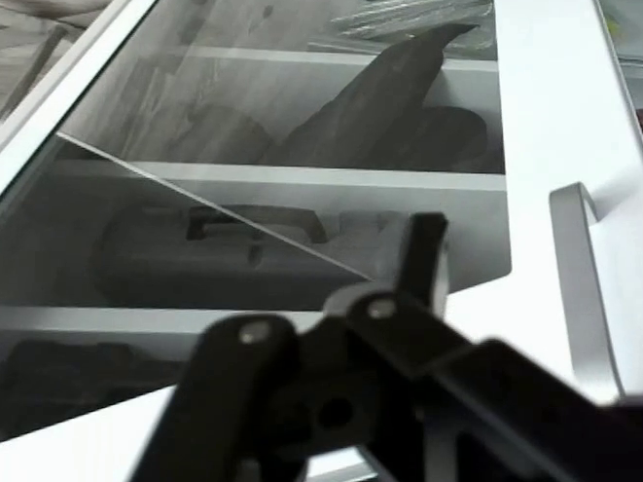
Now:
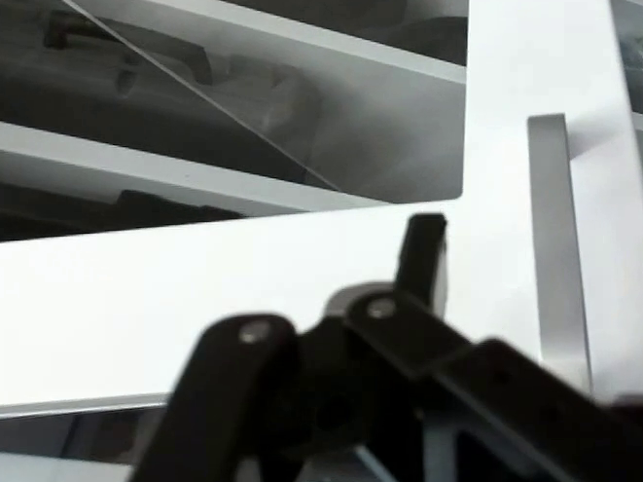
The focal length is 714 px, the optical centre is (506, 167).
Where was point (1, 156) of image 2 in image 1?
[164, 338]
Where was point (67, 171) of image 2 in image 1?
hidden
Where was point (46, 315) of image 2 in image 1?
hidden
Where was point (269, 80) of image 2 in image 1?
[375, 227]
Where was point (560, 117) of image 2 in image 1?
[576, 186]
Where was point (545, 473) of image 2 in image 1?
on the gripper
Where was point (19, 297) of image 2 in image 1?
hidden
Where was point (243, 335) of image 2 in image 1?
on the gripper
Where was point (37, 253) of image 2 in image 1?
hidden
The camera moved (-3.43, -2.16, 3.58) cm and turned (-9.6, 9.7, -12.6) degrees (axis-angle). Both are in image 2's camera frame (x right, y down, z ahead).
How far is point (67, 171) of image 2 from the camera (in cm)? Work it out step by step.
Same point in image 1: hidden, so can't triangulate
Depth ≈ 54.6 cm
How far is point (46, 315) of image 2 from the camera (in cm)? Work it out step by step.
Same point in image 1: hidden, so can't triangulate
Depth ≈ 22.9 cm
